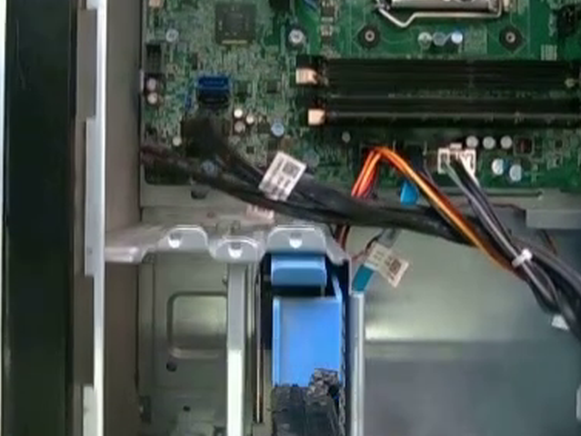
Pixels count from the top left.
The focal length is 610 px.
Point (207,276) sits 340 mm from the camera.
The vector from point (100,153) to point (207,276) has a length of 177 mm.
Point (467,318) appears at a camera distance of 349 mm.
Measured from the camera, point (358,110) is 307 mm away.
By my estimate, point (492,63) is 317 mm from the camera.
The range from the camera to point (100,153) is 171 mm.
